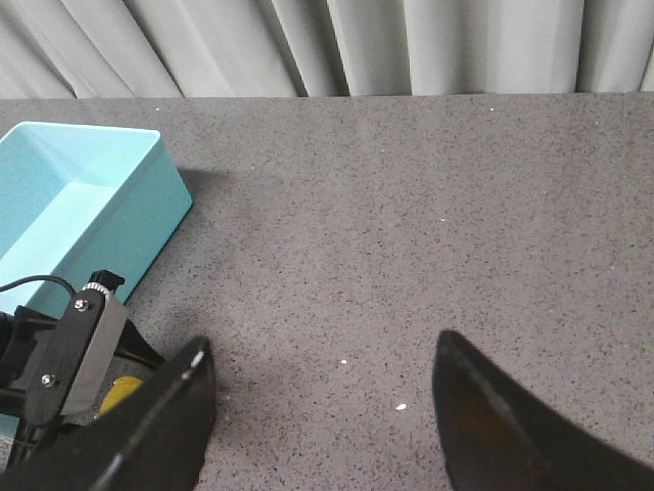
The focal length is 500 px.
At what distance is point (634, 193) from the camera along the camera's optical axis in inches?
18.01

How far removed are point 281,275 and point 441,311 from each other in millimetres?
161

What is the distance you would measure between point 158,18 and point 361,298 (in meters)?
0.493

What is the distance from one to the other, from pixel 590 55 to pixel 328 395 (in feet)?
1.478

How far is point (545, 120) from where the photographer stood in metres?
0.543

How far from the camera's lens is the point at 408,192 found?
1.732ft

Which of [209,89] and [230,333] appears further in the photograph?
[209,89]

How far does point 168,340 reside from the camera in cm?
48.7

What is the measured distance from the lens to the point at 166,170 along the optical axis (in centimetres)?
54.5

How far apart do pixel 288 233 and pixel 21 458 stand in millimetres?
310

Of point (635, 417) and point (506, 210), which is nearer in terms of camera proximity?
point (635, 417)

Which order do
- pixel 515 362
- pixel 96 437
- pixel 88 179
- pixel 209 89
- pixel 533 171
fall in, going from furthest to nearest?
pixel 209 89, pixel 88 179, pixel 533 171, pixel 515 362, pixel 96 437

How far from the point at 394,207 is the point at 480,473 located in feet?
1.451

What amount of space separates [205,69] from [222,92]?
3.9 cm

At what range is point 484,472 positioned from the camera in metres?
0.084

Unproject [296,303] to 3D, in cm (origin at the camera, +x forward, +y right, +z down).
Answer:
(47.6, -2.5, 6.6)

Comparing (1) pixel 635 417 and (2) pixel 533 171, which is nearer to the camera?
(1) pixel 635 417

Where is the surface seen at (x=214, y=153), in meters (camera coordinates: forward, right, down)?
(0.657, -0.143, -0.104)

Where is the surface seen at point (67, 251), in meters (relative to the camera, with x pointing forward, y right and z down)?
(0.447, -0.225, 0.015)

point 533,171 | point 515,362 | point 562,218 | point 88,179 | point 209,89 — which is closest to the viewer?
point 515,362

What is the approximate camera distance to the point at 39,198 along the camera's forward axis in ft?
2.186

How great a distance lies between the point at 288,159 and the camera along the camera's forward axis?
61.2 centimetres

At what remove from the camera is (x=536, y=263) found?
438mm
